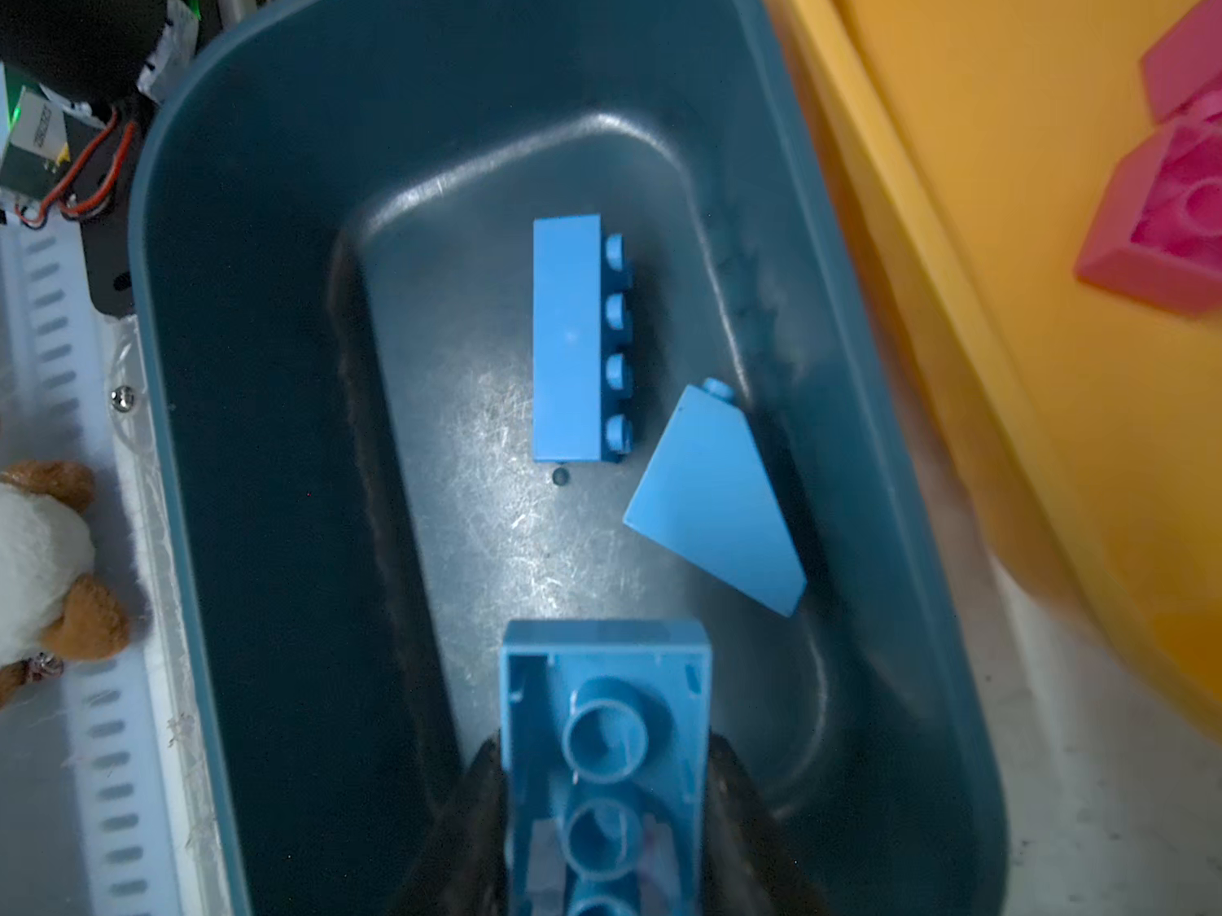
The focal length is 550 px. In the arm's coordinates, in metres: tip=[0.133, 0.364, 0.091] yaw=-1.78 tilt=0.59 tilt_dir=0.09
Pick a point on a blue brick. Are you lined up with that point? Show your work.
Blue brick: at (605, 672)
Where the gripper would land: (605, 765)
Offset right in the picture ≈ 0.002 m
Offset up in the picture ≈ 0.018 m
Picture right, in the arm's axes = (cos(yaw), sin(yaw)) = (cos(-1.78), sin(-1.78)) = (-0.208, -0.978)
Picture up, in the arm's axes = (-sin(yaw), cos(yaw)) = (0.978, -0.208)
Move = offset right × picture right + offset up × picture up = 0.002 × (-0.208, -0.978) + 0.018 × (0.978, -0.208) = (0.017, -0.006) m
Target = tip + move = (0.133, 0.364) + (0.017, -0.006) = (0.150, 0.358) m
Distance to move = √(0.017² + (-0.006)²) = 0.018 m
Lined up (within 0.02 m)? 0.018 < 0.02, so yes
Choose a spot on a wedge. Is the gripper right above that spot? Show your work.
Wedge: at (715, 512)
Where the gripper would land: (605, 765)
Offset right in the picture ≈ 0.019 m
Offset up in the picture ≈ 0.041 m
Picture right, in the arm's axes = (cos(yaw), sin(yaw)) = (cos(-1.78), sin(-1.78)) = (-0.208, -0.978)
Picture up, in the arm's axes = (-sin(yaw), cos(yaw)) = (0.978, -0.208)
Move = offset right × picture right + offset up × picture up = 0.019 × (-0.208, -0.978) + 0.041 × (0.978, -0.208) = (0.036, -0.027) m
Target = tip + move = (0.133, 0.364) + (0.036, -0.027) = (0.169, 0.337) m
Distance to move = √(0.036² + (-0.027)²) = 0.045 m
Lined up (within 0.02 m)? 0.045 ≥ 0.02, so no
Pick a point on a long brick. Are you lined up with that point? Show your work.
Long brick: at (570, 333)
Where the gripper would land: (605, 765)
Offset right in the picture ≈ -0.019 m
Offset up in the picture ≈ 0.086 m
Picture right, in the arm's axes = (cos(yaw), sin(yaw)) = (cos(-1.78), sin(-1.78)) = (-0.208, -0.978)
Picture up, in the arm's axes = (-sin(yaw), cos(yaw)) = (0.978, -0.208)
Move = offset right × picture right + offset up × picture up = -0.019 × (-0.208, -0.978) + 0.086 × (0.978, -0.208) = (0.088, 0.001) m
Target = tip + move = (0.133, 0.364) + (0.088, 0.001) = (0.221, 0.365) m
Distance to move = √(0.088² + 0.001²) = 0.088 m
Lined up (within 0.02 m)? 0.088 ≥ 0.02, so no
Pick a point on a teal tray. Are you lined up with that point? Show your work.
Teal tray: at (232, 477)
Where the gripper would land: (605, 765)
Offset right in the picture ≈ -0.108 m
Offset up in the picture ≈ 0.049 m
Picture right, in the arm's axes = (cos(yaw), sin(yaw)) = (cos(-1.78), sin(-1.78)) = (-0.208, -0.978)
Picture up, in the arm's axes = (-sin(yaw), cos(yaw)) = (0.978, -0.208)
Move = offset right × picture right + offset up × picture up = -0.108 × (-0.208, -0.978) + 0.049 × (0.978, -0.208) = (0.070, 0.095) m
Target = tip + move = (0.133, 0.364) + (0.070, 0.095) = (0.203, 0.459) m
Distance to move = √(0.070² + 0.095²) = 0.118 m
Lined up (within 0.02 m)? 0.118 ≥ 0.02, so no
